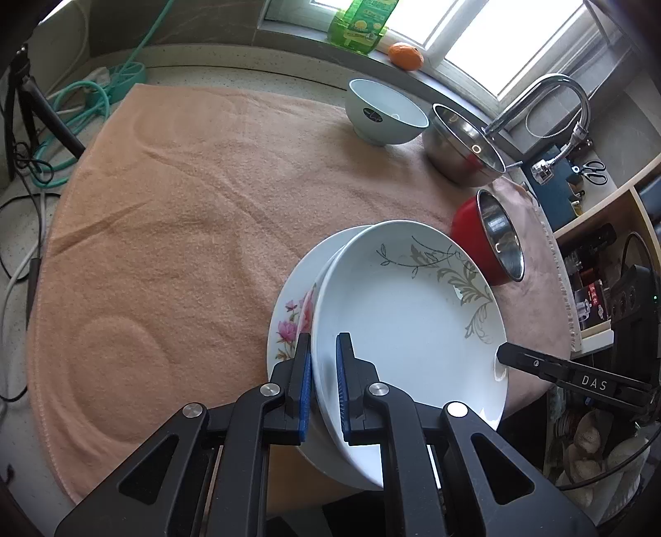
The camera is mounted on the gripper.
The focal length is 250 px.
the depth at the peach towel @ (174, 215)? Measure in cm. Just the number. 16.3
How far off is point (393, 193) from whoever took this picture? Measure in cm. Just the number. 25.5
By what amount is the leaf-patterned plate @ (409, 314) deeper than the pink-flowered plate @ (289, 326)? Measure in cm. Just the number. 3.9
Find the depth of point (202, 380). Measure in cm. Just the number. 13.5
nearer the camera? point (298, 435) or point (402, 216) point (298, 435)
Please compute the straight-line distance between the pink-flowered plate @ (289, 326) and the leaf-patterned plate @ (409, 314). Measure in cm. Just the number. 9.0
What depth would a depth sensor at the camera report for point (201, 230)? Measure in cm. Just the number. 17.0
quick check: point (210, 393) or point (408, 93) closer to cam? point (210, 393)
